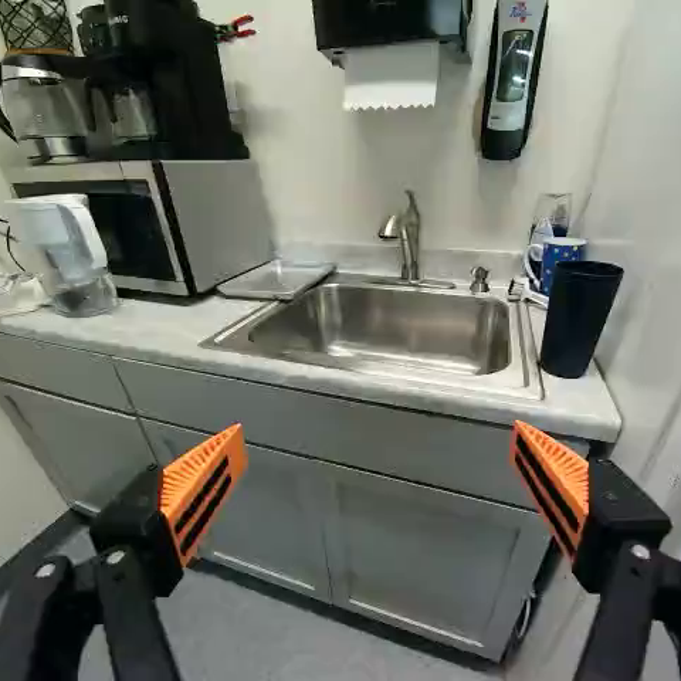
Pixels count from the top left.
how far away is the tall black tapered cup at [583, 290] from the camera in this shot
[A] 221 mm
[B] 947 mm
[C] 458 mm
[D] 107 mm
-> C
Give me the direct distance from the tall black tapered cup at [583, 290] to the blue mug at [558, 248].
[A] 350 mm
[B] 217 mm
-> A
